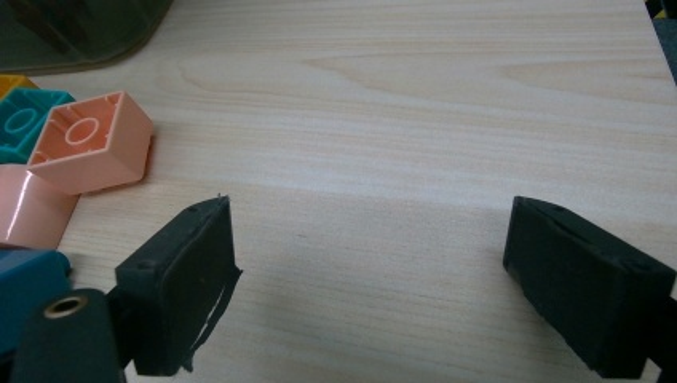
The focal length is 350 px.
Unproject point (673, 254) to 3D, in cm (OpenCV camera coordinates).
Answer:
(9.4, 1.7, 9.6)

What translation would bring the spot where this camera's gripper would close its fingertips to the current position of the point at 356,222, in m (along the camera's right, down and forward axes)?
(-0.002, 0.002, 0.005)

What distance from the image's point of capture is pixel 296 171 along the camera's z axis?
5.22 inches

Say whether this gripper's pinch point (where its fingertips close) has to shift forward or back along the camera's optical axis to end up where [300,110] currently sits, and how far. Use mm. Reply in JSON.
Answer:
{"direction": "forward", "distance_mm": 37}

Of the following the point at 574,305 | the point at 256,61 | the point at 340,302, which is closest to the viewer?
the point at 574,305

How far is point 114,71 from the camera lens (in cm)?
18.8

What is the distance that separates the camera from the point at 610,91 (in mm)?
128

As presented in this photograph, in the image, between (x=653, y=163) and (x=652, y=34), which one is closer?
(x=653, y=163)

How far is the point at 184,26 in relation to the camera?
7.87 inches

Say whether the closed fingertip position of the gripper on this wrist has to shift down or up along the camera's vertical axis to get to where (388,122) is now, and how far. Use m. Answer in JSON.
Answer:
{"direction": "up", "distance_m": 0.036}

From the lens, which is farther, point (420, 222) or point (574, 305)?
point (420, 222)

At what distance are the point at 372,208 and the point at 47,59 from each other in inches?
8.23

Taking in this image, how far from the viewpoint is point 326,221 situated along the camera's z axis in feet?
0.392

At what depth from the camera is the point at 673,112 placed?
11.9 cm

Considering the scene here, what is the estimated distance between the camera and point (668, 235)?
0.324 feet

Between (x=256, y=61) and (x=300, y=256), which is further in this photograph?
(x=256, y=61)

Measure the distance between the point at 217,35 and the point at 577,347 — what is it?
202 millimetres

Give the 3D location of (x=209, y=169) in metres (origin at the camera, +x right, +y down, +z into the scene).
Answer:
(-0.051, -0.009, 0.140)

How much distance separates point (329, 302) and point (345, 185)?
0.136 feet

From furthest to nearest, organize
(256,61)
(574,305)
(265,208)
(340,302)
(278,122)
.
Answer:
(256,61)
(278,122)
(265,208)
(340,302)
(574,305)

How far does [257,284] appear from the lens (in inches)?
4.40

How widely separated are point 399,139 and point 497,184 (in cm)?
3.8

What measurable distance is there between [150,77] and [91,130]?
0.057 m

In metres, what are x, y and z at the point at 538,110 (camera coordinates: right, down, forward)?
(0.075, -0.030, 0.128)

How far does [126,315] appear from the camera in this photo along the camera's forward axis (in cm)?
5.9

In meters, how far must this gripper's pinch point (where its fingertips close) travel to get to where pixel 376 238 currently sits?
0.008

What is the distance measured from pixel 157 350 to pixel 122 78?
0.565ft
